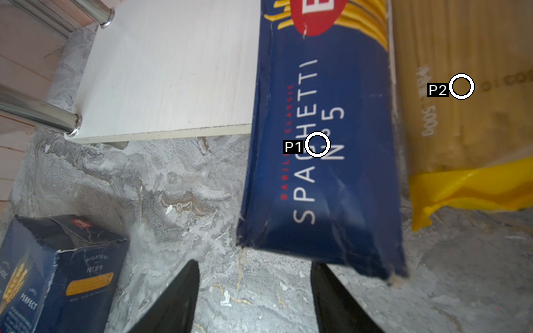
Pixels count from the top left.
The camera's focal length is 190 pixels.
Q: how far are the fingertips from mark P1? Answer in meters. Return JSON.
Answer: {"result_m": 0.066}
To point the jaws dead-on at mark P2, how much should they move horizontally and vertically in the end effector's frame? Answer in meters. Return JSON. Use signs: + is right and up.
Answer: {"right_m": 0.087, "up_m": 0.079}
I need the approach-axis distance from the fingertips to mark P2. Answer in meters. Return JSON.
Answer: {"result_m": 0.019}
